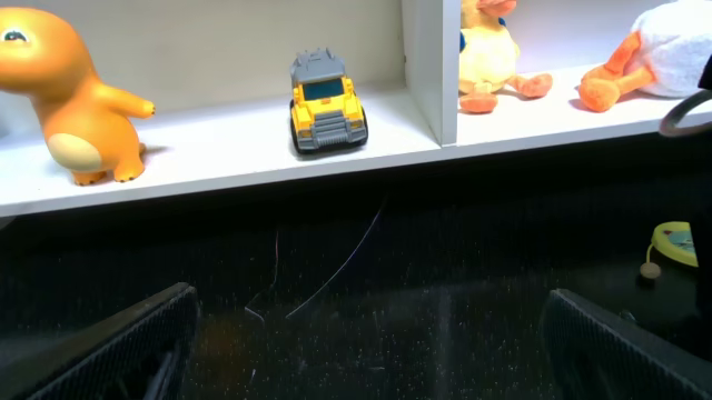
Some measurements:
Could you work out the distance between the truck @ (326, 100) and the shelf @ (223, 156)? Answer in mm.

115

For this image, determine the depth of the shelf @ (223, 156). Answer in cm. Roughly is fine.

33

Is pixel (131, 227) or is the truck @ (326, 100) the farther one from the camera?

pixel (131, 227)

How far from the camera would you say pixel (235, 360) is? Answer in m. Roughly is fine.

0.26

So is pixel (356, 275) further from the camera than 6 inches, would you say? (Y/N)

Y

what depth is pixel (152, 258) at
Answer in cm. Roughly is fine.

38

